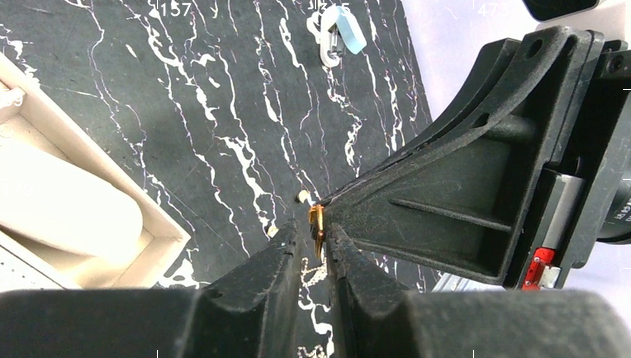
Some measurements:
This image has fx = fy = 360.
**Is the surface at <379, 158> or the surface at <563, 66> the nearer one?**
the surface at <563, 66>

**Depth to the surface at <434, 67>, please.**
24.2 inches

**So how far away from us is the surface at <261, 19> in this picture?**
14.2 inches

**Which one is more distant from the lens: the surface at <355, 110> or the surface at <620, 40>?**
the surface at <355, 110>

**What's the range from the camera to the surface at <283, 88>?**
14.8 inches

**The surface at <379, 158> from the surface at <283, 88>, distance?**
7.1 inches

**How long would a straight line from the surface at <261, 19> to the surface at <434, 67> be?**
14.3 inches

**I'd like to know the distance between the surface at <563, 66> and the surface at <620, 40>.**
0.9 inches

